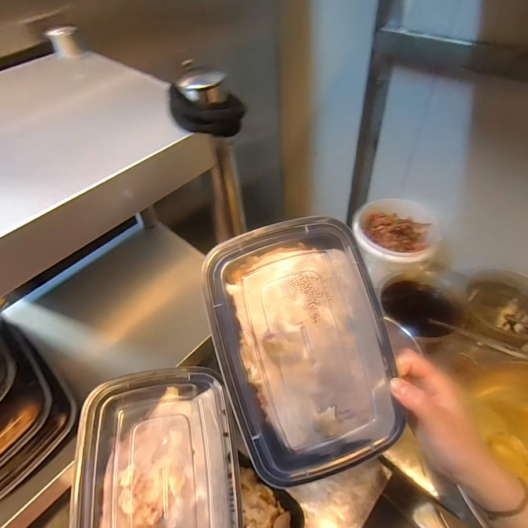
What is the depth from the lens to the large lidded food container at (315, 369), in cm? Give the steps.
Opposite edges: (266, 227), (340, 471)
Real size across the view ≈ 22.1 cm
Size in the image = √((340 - 266)² + (471 - 227)²) = 255 px
Focal length ≈ 320 px
Depth = focal length · real size / size in the image = 320 · 22.1 / 255 = 27.7 cm
